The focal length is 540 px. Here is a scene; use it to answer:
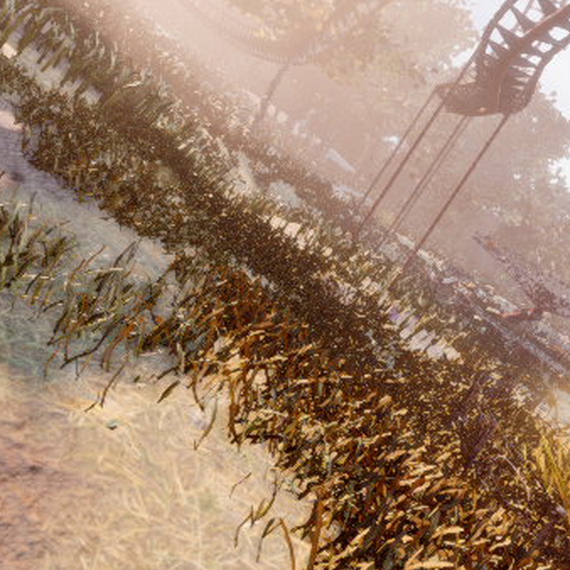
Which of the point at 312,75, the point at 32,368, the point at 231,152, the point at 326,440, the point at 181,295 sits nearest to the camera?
the point at 32,368

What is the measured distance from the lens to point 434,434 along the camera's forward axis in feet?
34.7

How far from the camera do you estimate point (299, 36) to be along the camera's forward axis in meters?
36.0

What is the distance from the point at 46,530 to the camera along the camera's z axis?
2.42 meters

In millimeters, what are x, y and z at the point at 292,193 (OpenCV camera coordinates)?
(394, -4732, 26741)

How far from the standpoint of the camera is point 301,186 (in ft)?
94.1

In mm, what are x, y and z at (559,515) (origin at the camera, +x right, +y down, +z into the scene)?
(3572, 2916, 7539)

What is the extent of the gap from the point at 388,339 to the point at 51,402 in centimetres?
1116

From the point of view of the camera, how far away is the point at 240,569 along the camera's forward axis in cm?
289

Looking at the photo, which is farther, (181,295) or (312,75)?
(312,75)

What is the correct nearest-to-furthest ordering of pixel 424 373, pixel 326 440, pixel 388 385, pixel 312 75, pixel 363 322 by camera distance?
pixel 326 440, pixel 388 385, pixel 363 322, pixel 424 373, pixel 312 75

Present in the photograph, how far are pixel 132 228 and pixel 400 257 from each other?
29213 millimetres

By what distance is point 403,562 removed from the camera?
3531 mm

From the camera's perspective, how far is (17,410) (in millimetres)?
2871

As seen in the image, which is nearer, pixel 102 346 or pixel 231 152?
pixel 102 346

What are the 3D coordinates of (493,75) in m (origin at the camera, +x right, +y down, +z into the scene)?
(7.64, -7.72, 18.70)

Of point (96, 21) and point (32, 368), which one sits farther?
point (96, 21)

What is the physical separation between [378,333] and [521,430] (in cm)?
518

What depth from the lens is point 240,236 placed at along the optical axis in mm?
12089

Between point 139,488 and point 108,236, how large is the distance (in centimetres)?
329

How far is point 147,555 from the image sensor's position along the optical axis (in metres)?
2.62

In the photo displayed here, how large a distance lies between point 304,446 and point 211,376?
3.06 ft

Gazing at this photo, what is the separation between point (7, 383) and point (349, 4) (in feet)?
108
